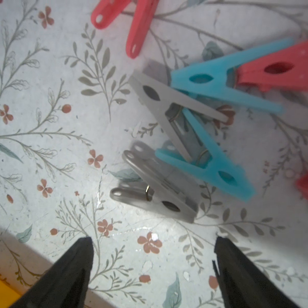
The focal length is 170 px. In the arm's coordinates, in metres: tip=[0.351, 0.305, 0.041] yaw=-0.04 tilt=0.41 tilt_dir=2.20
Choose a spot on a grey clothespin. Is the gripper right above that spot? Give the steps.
Grey clothespin: pixel (156, 197)
Where the gripper would land: (163, 224)
Gap right in the picture ≈ -0.002 m
Gap up in the picture ≈ 0.023 m
Picture right, in the arm's axes = (cos(yaw), sin(yaw)) = (cos(-0.04), sin(-0.04)) = (0.999, -0.040)
Picture up, in the arm's axes = (-sin(yaw), cos(yaw)) = (0.040, 0.999)
Move = gap right × picture right + gap up × picture up = -0.002 × (0.999, -0.040) + 0.023 × (0.040, 0.999) = (-0.001, 0.023) m
Goal = tip + move = (0.351, 0.305) + (-0.001, 0.023) = (0.350, 0.328) m
Distance to move = √((-0.001)² + 0.023²) = 0.023 m
Lined up (within 0.02 m)? 0.023 ≥ 0.02, so no
